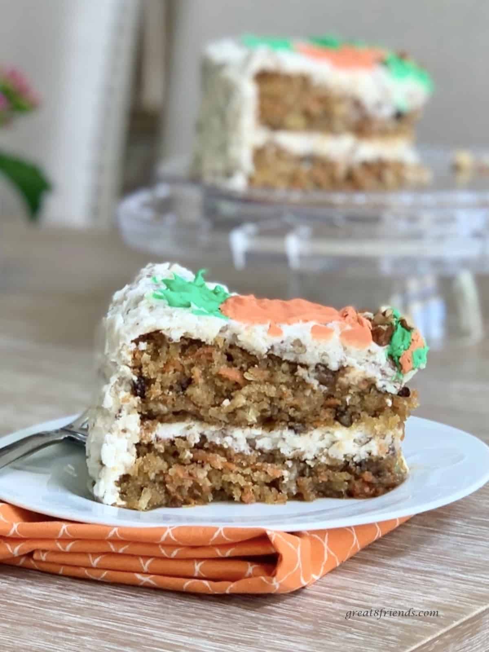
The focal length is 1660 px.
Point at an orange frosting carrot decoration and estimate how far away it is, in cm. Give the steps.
Pixel: (297, 316)
Edges: (221, 304), (370, 330)
Apparent size = sqrt((370 - 221)^2 + (330 - 304)^2) = 151 px
Physical size: about 5.4 cm
Depth = focal length * physical size / apparent size = 1660 * 5.4 / 151 = 59.4 cm
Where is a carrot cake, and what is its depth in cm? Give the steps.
Pixel: (246, 396)
Edges: (100, 396), (415, 399)
Apparent size = sqrt((415 - 100)^2 + (399 - 396)^2) = 315 px
Physical size: about 11.4 cm
Depth = focal length * physical size / apparent size = 1660 * 11.4 / 315 = 60.1 cm
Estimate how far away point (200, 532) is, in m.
0.55
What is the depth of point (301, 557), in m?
0.54
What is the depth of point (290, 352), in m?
0.59
